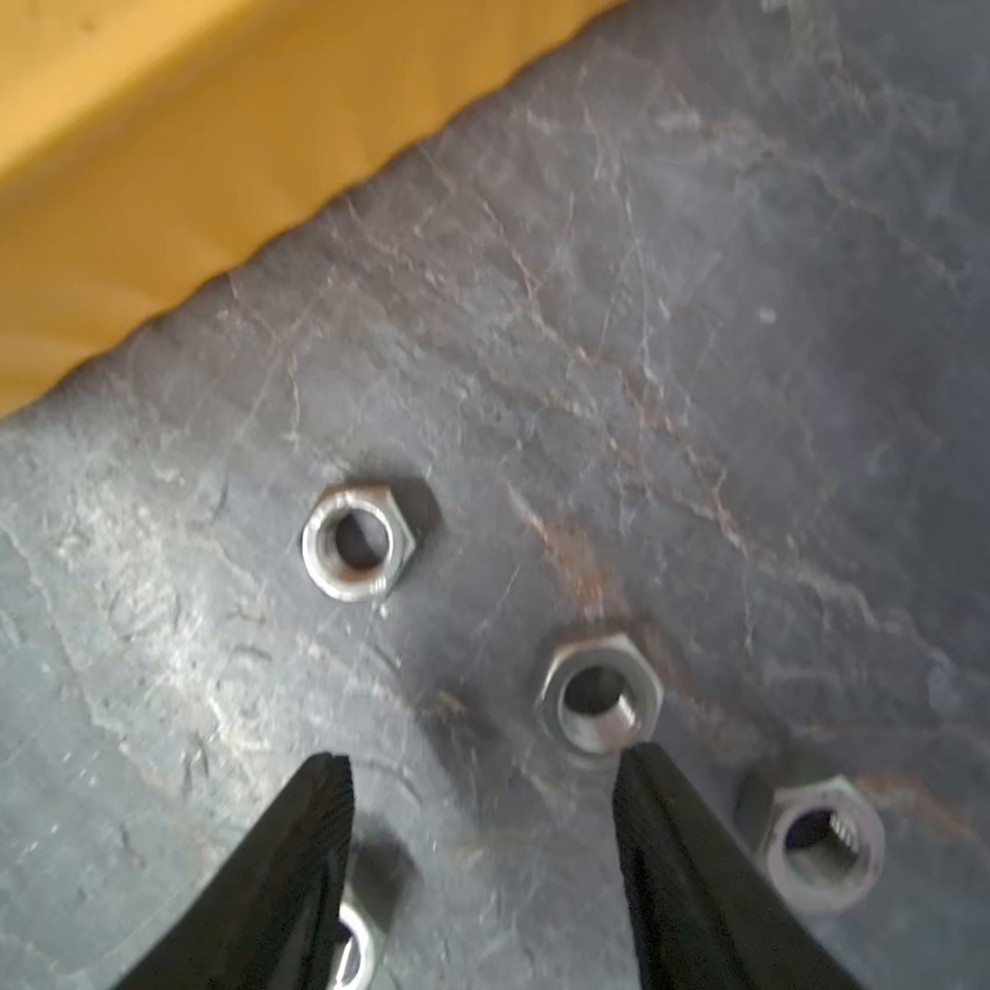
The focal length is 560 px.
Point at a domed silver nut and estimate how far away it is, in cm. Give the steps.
Pixel: (360, 544)
Edges: (328, 489), (383, 598)
Apparent span = √((383 - 328)² + (598 - 489)²) = 122 px
Actual span ≈ 2.4 cm
Distance from the camera = focal length × actual span / apparent span = 560 × 2.4 / 122 = 11.0 cm
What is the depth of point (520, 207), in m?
0.12
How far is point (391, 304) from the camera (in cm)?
12.0
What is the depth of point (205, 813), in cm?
12.1
